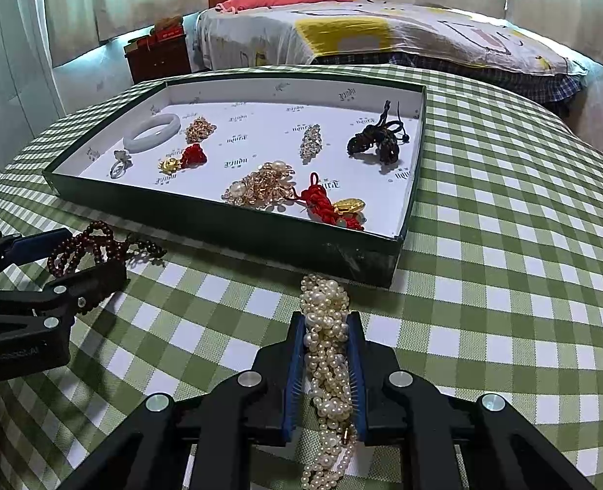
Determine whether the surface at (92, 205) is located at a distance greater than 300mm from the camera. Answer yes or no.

no

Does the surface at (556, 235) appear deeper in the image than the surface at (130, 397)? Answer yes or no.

yes

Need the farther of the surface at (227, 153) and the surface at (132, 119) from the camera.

the surface at (132, 119)

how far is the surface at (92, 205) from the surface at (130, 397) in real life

171mm

